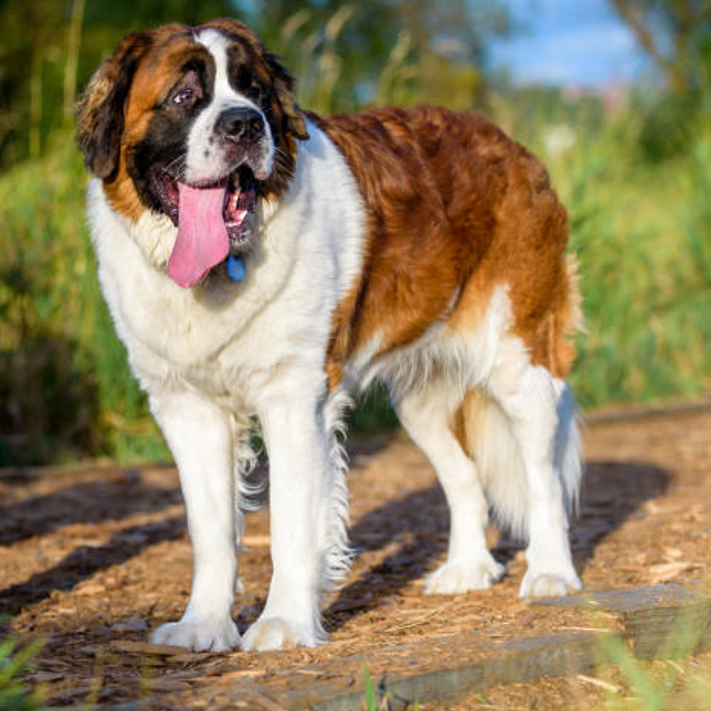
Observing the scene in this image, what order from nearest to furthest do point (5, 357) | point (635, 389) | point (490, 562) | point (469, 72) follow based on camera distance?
point (490, 562), point (5, 357), point (635, 389), point (469, 72)

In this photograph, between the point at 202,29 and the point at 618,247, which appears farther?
the point at 618,247

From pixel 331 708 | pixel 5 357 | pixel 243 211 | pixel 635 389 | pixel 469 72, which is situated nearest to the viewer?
pixel 331 708

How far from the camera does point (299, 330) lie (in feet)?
12.8

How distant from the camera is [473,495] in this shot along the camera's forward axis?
493cm

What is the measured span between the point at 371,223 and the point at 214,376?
0.75m

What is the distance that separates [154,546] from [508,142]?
216cm

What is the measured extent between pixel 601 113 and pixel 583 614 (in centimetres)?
764

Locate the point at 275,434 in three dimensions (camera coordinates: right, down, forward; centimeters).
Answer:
(-23, 23, 390)

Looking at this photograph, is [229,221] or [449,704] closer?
[449,704]

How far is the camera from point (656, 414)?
852 centimetres

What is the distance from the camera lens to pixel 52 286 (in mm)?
7725

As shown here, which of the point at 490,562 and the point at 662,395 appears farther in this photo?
the point at 662,395

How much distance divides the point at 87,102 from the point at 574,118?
7.11 metres

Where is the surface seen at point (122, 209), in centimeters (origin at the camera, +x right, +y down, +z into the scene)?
(-68, -42, 391)

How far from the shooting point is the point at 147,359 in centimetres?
399

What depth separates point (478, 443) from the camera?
4985 mm

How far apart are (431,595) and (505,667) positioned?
4.39 feet

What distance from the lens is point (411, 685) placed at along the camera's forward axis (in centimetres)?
308

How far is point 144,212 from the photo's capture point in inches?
152

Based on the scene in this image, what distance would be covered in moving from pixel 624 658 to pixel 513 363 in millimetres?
2314

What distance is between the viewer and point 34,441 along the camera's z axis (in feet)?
24.6

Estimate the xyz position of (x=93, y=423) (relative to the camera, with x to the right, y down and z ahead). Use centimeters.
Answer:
(-150, 39, 769)
